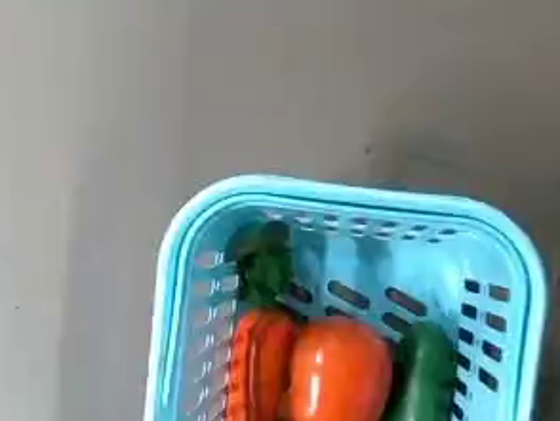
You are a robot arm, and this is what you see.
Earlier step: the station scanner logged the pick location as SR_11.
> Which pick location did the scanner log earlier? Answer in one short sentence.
The scanner logged the pick location as SR_11.
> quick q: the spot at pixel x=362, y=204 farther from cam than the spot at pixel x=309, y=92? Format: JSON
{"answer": false}
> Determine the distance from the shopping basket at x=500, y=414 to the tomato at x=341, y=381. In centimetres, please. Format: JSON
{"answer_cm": 10.7}
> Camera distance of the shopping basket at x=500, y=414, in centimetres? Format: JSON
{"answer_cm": 37.8}
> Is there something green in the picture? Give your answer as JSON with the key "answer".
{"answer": "yes"}
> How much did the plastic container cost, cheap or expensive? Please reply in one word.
Unknown
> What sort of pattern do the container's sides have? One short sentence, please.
The sides have rows of elongated cut-out slots.
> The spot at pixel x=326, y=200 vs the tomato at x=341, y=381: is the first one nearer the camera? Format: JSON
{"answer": true}
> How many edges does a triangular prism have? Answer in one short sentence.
A triangular prism has nine edges.
